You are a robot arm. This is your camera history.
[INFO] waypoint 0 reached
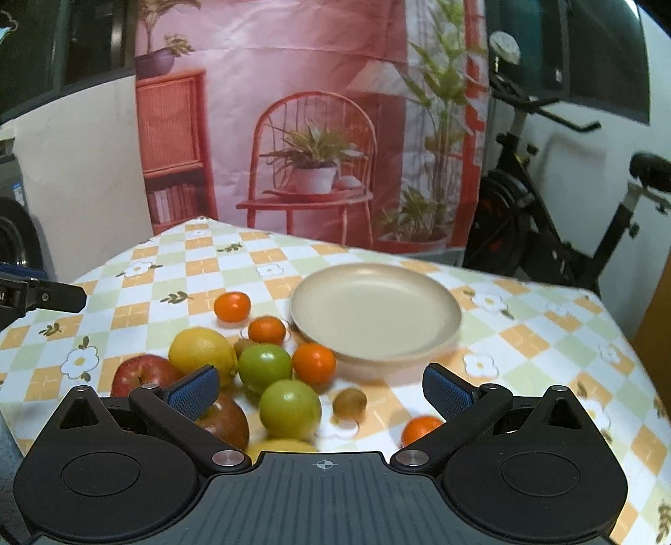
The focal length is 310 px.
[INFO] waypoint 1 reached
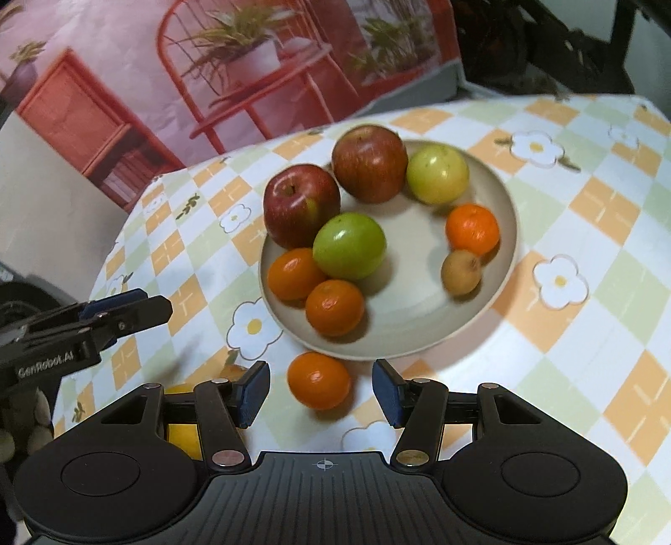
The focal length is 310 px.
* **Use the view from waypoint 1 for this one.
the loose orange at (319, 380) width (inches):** 1.6
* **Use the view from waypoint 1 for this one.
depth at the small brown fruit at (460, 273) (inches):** 6.8
